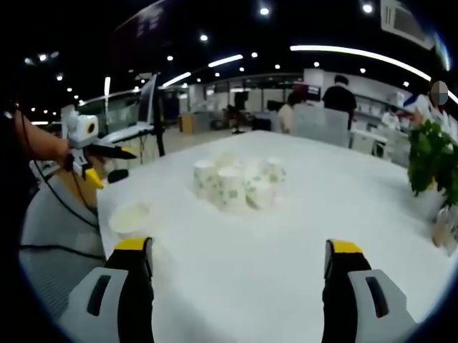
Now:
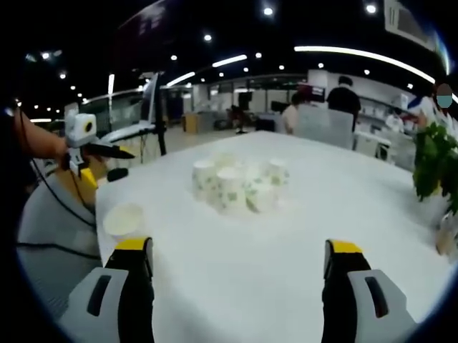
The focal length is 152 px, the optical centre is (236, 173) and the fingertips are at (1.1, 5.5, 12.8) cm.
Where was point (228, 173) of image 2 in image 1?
[228, 172]
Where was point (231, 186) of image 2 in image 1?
[232, 184]
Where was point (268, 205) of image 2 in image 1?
[267, 202]
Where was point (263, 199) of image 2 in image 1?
[262, 196]
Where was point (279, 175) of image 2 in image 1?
[277, 173]
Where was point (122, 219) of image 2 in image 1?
[128, 217]
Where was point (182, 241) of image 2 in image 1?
[185, 238]
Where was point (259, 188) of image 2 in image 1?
[258, 186]
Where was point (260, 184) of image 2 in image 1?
[259, 181]
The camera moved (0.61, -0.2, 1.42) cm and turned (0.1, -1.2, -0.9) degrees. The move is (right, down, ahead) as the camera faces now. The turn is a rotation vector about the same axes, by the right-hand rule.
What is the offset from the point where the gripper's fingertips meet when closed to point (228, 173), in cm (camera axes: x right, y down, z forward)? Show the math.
Match in image 1: (228, 172)
Lens distortion: small
With the camera's turn undone = (228, 172) rotated by (-0.1, 1.2, 0.9) degrees = (231, 172)
Shift in x = 231 − 228 = 3 px, too small to triangulate
Depth by eye ≈ 28.8 cm
Right of the camera = (x − centre x) × depth / focal length = (228 − 236) × 28.8 / 152 = -1.5 cm
Down from the camera = (y − centre y) × depth / focal length = (173 − 173) × 28.8 / 152 = 0.0 cm
Offset = (right, down, depth) − fingertips = (-1.5, 0.0, 28.8) − (1.1, 5.5, 12.8) = (-2.6, -5.5, 16.0) cm
Would the fingertips close on that exact spot? no
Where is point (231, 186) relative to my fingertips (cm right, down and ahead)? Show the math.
Match in image 1: (232, 184)
Lens distortion: small
With the camera's turn undone = (232, 184) rotated by (-0.1, 1.2, 0.9) degrees = (235, 184)
Shift in x = 235 − 231 = 4 px, too small to triangulate
Depth by eye ≈ 27.5 cm
Right of the camera = (x − centre x) × depth / focal length = (231 − 236) × 27.5 / 152 = -0.9 cm
Down from the camera = (y − centre y) × depth / focal length = (186 − 173) × 27.5 / 152 = 2.4 cm
Offset = (right, down, depth) − fingertips = (-0.9, 2.4, 27.5) − (1.1, 5.5, 12.8) = (-2.0, -3.1, 14.7) cm
Would the fingertips close on that exact spot? no
